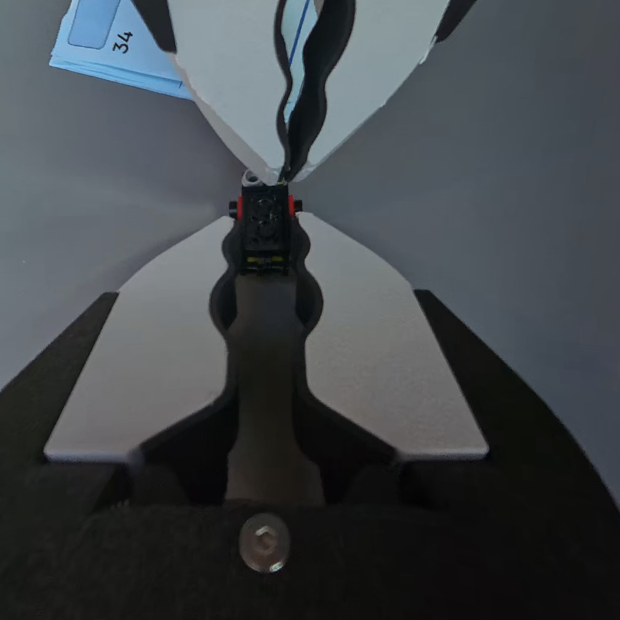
Input: Estimate, in the real 3D scene, the distance from the small black lego assembly at (263, 231) to the pale blue instruction booklet at (103, 28). Tell me briefly.
Output: About 11.2 centimetres.
Input: How far does the small black lego assembly at (263, 231) lie from the point of view of this shot? Tell me briefly.
Output: Approximately 13.8 centimetres.
Input: From where this photo was taken, how far away is point (216, 137)? Tell me briefly.
Output: About 15.5 centimetres from the camera.
Input: Which object lies further away from the lens, the pale blue instruction booklet at (103, 28) or point (258, 32)? Tell me briefly.
Output: Farther: the pale blue instruction booklet at (103, 28)
